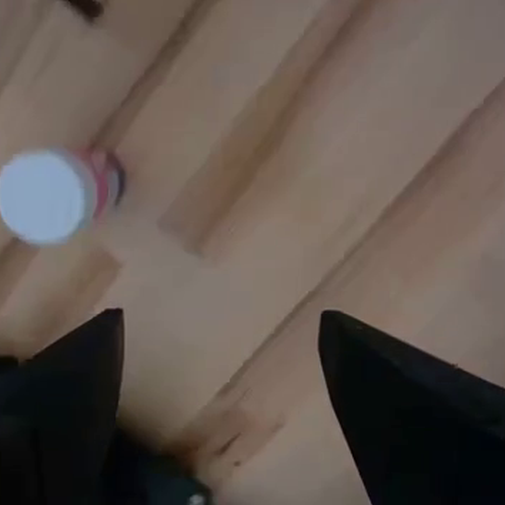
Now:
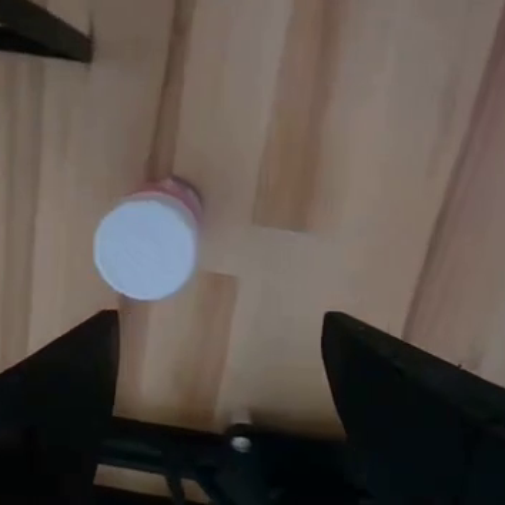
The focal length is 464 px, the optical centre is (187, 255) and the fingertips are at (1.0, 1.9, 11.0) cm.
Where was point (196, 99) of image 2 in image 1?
[164, 100]
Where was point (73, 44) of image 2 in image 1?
[80, 1]
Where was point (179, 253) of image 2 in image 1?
[66, 212]
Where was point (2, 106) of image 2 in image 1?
out of view
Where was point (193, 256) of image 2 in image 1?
[79, 221]
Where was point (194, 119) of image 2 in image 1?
[154, 115]
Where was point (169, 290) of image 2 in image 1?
[46, 238]
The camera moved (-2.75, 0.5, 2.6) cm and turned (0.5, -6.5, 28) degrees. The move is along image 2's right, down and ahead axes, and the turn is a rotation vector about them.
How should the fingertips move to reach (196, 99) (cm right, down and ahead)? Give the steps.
Match in image 1: (164, 100)
Lens distortion: small
With the camera's turn undone = (164, 100) rotated by (-0.5, 6.5, -28) degrees = (146, 122)
Disparity in x = 146 - 196 = -50 px
Pixels from centre = 146 - 187 = -41 px
Depth = (focal length * move right - pixels from centre * move ahead) / disparity = (464 * (-2.75) - (-41) * 2.6) / (-50) = (-1276 - (-106.6)) / (-50) = -1169.4 / (-50) = 23.4 cm
Right of the camera = (x - centre x) * depth / focal length = (196 - 187) * 23.4 / 464 = 0.5 cm
Down from the camera = (y - centre y) * depth / focal length = (99 - 255) * 23.4 / 464 = -7.9 cm
Offset = (right, down, depth) - fingertips = (0.5, -7.9, 23.4) - (1.0, 1.9, 11.0) = (-0.5, -9.8, 12.4) cm
If I closed now, would that point be between the fingertips? no
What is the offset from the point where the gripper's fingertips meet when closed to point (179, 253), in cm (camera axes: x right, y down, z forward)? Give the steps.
Match in image 1: (66, 212)
Lens distortion: small
With the camera's turn undone = (66, 212) rotated by (-0.5, 6.5, -28) degrees = (114, 265)
Disparity in x = 114 - 179 = -65 px
Pixels from centre = 114 - 187 = -73 px
Depth = (focal length * move right - pixels from centre * move ahead) / disparity = (464 * (-2.75) - (-73) * 2.6) / (-65) = (-1276 - (-189.8)) / (-65) = -1086.2 / (-65) = 16.7 cm
Right of the camera = (x - centre x) * depth / focal length = (179 - 187) * 16.7 / 464 = -0.3 cm
Down from the camera = (y - centre y) * depth / focal length = (253 - 255) * 16.7 / 464 = -0.1 cm
Offset = (right, down, depth) - fingertips = (-0.3, -0.1, 16.7) - (1.0, 1.9, 11.0) = (-1.3, -2.0, 5.7) cm
If I closed now, would that point be between the fingertips? no
